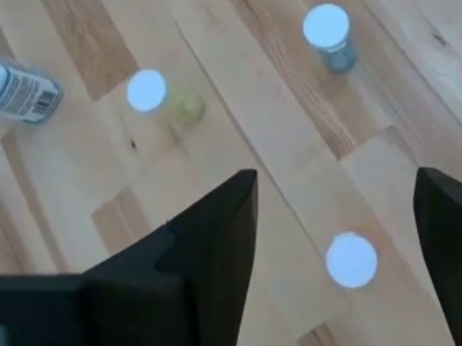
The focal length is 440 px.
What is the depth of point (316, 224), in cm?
29.6
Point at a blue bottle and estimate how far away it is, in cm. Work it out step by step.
Pixel: (327, 22)
Opposite edges: (308, 43), (350, 35)
Size in pixels = √((350 − 308)² + (43 − 35)²) = 43 px
Real size ≈ 2.4 cm
Depth = focal length × real size / size in pixels = 440 × 2.4 / 43 = 24.6 cm
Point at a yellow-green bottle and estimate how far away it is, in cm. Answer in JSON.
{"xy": [156, 97], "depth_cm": 26.9}
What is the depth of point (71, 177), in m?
0.343
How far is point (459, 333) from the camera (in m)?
0.083
